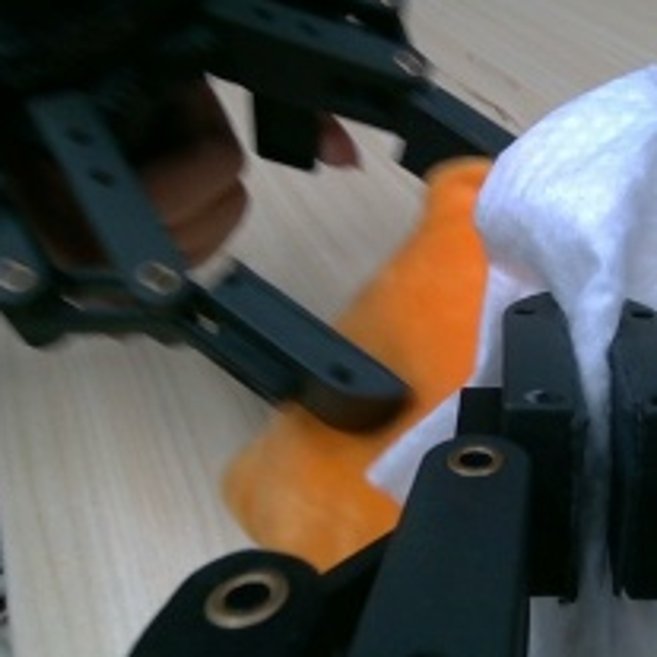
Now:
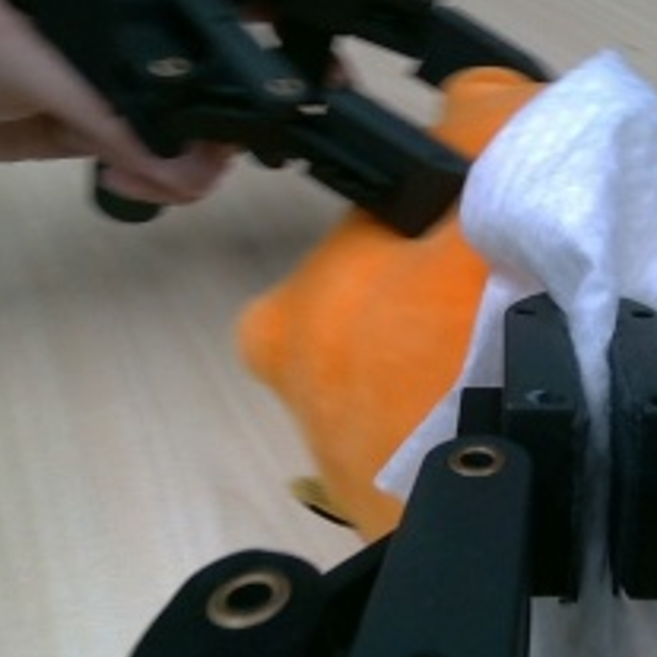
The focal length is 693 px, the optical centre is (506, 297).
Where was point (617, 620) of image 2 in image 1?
moved
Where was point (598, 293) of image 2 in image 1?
moved
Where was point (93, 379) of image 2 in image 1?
[141, 424]
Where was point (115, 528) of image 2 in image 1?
[164, 571]
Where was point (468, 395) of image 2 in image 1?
on the gripper
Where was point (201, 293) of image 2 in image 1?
hidden
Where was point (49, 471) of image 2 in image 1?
[101, 514]
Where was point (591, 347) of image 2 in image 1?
moved
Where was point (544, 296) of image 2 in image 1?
moved
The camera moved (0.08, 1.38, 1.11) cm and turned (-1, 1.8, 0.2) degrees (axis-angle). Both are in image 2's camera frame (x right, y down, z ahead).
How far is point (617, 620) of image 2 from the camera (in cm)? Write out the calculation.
Match in image 1: it moved, so can't triangulate
Depth by eye ≈ 8.4 cm
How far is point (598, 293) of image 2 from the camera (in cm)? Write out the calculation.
Match in image 1: it moved, so can't triangulate
Depth by eye ≈ 9.5 cm
